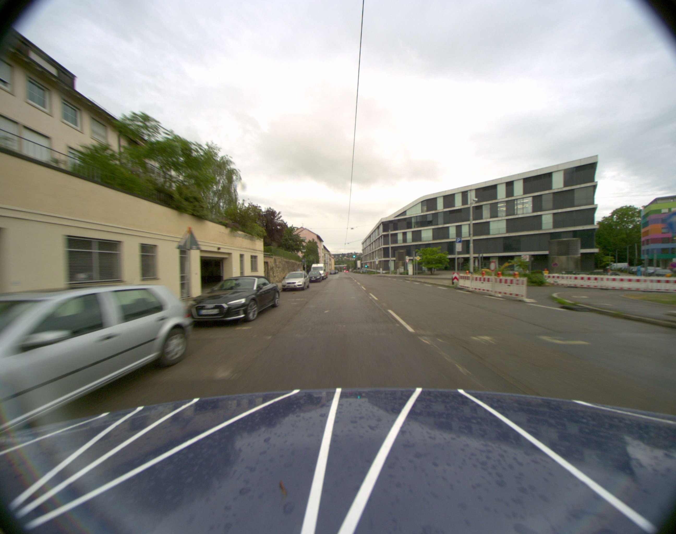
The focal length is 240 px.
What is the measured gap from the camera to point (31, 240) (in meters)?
5.85

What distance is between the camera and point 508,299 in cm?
1203

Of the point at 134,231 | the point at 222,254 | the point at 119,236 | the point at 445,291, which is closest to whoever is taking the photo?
the point at 119,236

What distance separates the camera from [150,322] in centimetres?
379

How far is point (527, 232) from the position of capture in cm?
4477

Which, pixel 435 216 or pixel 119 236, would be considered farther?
pixel 435 216

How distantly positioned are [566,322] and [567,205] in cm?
4698

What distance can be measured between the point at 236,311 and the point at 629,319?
1283 cm

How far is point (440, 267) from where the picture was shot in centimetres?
4782

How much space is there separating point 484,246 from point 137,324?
2182 inches

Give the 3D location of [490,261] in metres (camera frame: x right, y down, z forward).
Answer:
(31.32, -1.61, 49.08)

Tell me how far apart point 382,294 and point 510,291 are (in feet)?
28.0

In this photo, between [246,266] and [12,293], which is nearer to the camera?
[12,293]

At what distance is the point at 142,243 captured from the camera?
906cm

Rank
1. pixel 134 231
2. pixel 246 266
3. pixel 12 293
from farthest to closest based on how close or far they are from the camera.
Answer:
pixel 246 266, pixel 134 231, pixel 12 293

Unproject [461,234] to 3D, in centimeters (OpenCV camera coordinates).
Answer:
(2722, -789, 5306)

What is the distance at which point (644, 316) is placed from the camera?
27.3 ft

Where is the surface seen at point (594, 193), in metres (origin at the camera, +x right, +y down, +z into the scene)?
(43.80, -13.05, 40.72)

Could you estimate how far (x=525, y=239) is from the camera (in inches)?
1696

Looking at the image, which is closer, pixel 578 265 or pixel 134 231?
pixel 134 231

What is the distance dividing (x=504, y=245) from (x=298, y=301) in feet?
156

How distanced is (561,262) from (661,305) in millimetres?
27625

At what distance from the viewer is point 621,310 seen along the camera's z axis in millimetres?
9725
